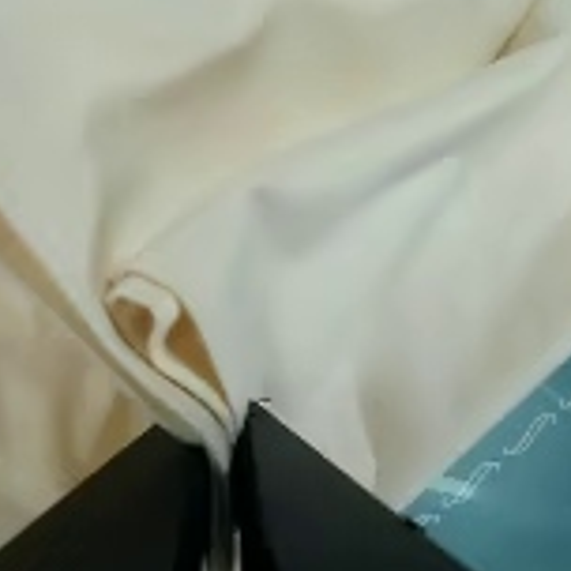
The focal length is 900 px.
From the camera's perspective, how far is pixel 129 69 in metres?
0.22

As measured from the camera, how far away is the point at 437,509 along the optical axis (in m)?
0.34

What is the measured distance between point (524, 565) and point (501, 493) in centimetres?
4.2

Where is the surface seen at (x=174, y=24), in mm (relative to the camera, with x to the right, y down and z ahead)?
(-28, -66, 226)

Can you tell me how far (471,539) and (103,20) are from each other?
24.5 cm

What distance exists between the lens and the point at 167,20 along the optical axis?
0.737 feet

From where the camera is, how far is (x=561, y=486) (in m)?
0.39

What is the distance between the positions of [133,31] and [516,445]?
228mm

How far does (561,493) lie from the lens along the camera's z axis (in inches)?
15.24

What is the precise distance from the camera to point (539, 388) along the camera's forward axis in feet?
1.18

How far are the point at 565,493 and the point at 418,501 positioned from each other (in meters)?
0.09

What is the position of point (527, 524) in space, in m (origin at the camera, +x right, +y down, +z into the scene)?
(0.100, 0.098, 0.377)

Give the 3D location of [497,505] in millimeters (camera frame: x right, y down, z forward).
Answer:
(84, 87, 362)

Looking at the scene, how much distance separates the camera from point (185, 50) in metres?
0.23

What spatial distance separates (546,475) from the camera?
1.240 ft

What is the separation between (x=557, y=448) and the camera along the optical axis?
37.9 centimetres

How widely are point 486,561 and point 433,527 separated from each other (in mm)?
39
